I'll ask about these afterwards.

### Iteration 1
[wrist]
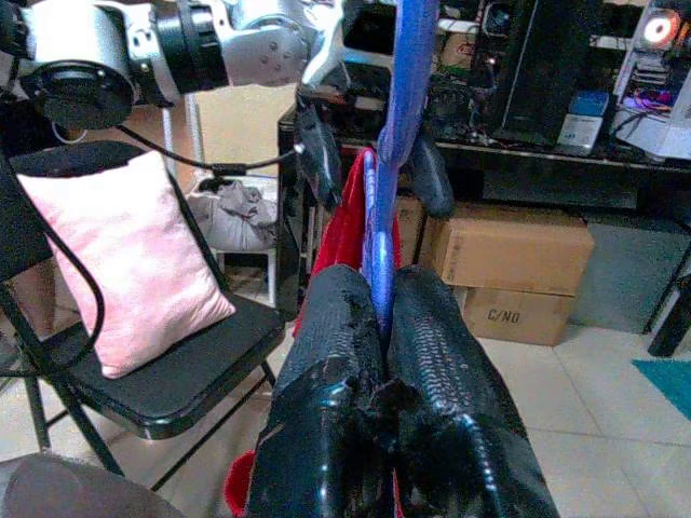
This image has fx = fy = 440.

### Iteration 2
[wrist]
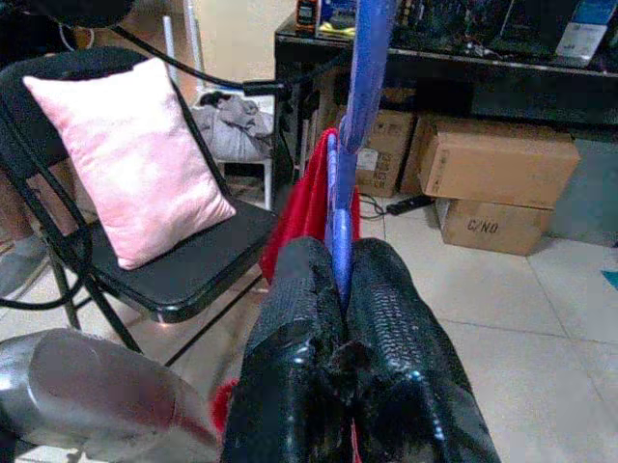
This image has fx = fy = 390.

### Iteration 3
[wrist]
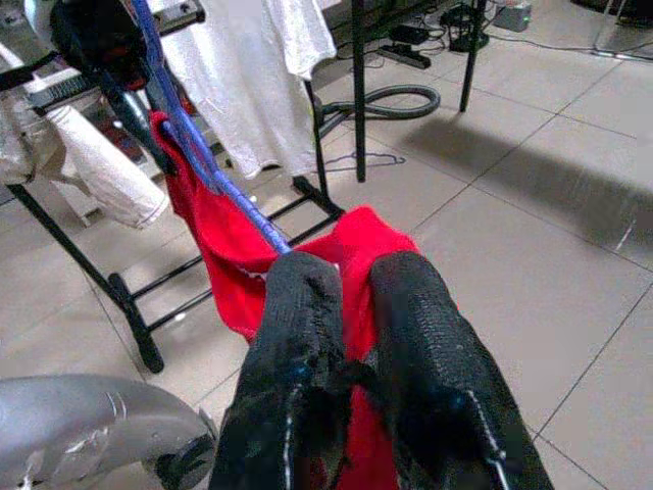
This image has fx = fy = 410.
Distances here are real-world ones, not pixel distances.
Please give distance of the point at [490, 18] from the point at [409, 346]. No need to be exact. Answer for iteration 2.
About 1224 millimeters.

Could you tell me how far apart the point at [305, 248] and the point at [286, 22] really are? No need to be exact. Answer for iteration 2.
Estimated: 1278 millimeters.

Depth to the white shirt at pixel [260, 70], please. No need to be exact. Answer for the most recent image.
About 916 millimeters from the camera.

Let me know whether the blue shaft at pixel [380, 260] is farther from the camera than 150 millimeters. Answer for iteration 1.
nope

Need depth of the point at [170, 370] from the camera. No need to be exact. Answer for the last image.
That's 1000 millimeters.

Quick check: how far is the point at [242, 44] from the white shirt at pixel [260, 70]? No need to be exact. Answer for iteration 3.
Close to 65 millimeters.

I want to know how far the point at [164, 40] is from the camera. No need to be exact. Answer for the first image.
Estimated at 291 millimeters.

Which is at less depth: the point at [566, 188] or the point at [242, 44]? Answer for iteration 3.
The point at [242, 44] is closer to the camera.

